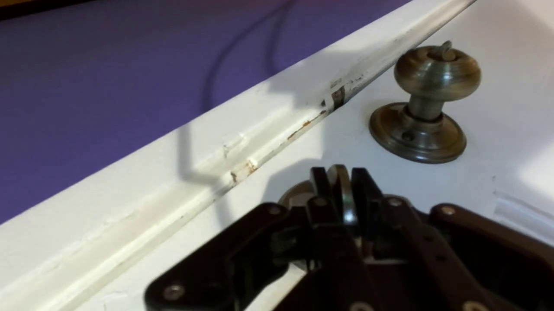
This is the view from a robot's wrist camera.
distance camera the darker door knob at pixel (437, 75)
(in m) 0.192 meters, roughly.
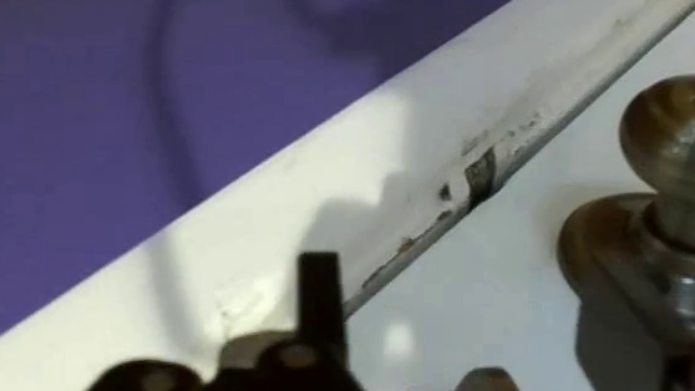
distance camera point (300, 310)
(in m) 0.143 meters, roughly.
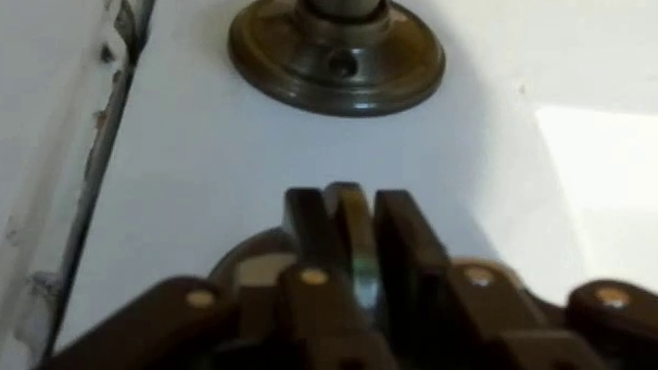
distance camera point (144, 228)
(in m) 0.193 meters, roughly.
